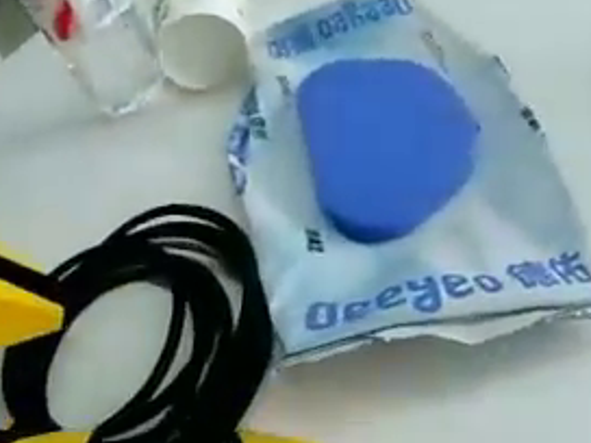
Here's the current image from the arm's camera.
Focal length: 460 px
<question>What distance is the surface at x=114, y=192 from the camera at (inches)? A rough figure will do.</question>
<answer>Roughly 9 inches.</answer>
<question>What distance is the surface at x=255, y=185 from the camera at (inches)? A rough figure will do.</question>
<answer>Roughly 7 inches.</answer>
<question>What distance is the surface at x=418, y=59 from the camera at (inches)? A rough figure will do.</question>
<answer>Roughly 8 inches.</answer>
